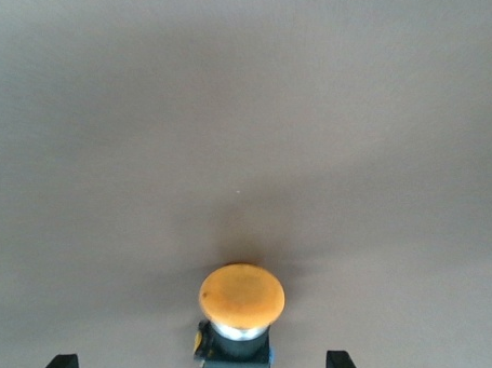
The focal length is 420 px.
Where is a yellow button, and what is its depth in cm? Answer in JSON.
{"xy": [241, 296], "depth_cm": 19.0}
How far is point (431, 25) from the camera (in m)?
0.154
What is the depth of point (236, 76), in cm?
16.4
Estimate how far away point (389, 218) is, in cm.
19.5
